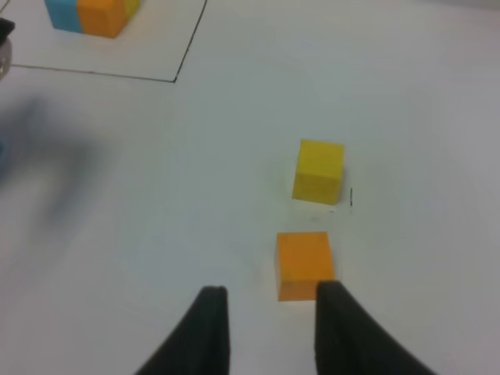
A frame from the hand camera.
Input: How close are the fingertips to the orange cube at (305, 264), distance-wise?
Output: approx 24.5 centimeters
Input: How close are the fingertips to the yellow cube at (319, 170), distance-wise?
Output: approx 30.4 centimeters
